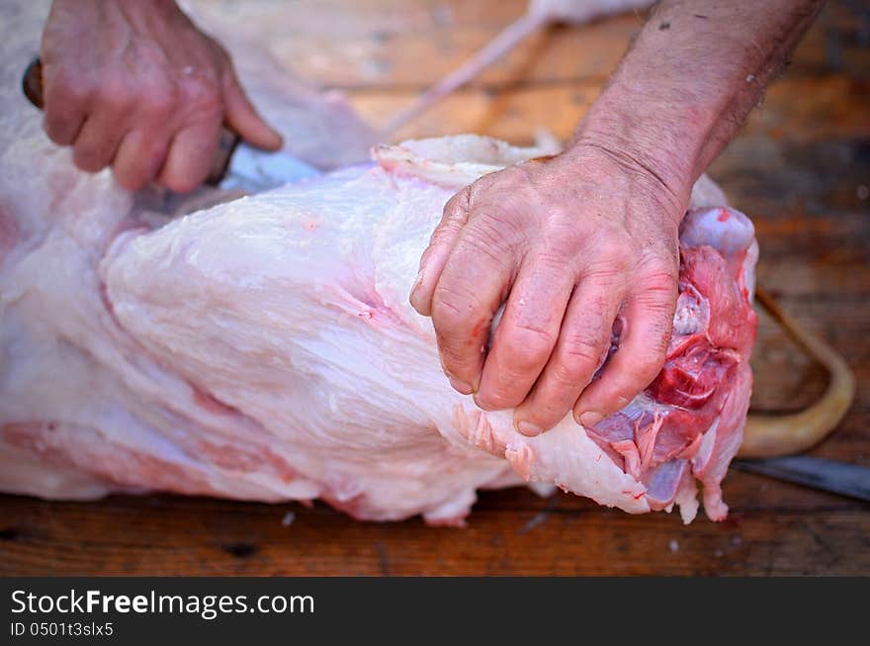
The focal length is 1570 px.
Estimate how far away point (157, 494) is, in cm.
87.9
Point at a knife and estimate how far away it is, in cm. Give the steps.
Position in the image: (226, 158)
Endpoints: (22, 81), (312, 176)
Apparent span = sqrt((312 - 22)^2 + (176 - 81)^2) = 305 px
Physical span ≈ 16.6 cm
Depth = focal length * physical span / apparent span = 1570 * 16.6 / 305 = 85.4 cm
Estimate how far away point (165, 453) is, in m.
0.826
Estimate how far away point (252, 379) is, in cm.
76.6
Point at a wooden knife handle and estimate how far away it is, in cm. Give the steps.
Position in the image: (222, 144)
Endpoints: (23, 79), (230, 158)
Apparent span = sqrt((230 - 23)^2 + (158 - 79)^2) = 222 px
Physical span ≈ 11.9 cm
Depth = focal length * physical span / apparent span = 1570 * 11.9 / 222 = 84.2 cm
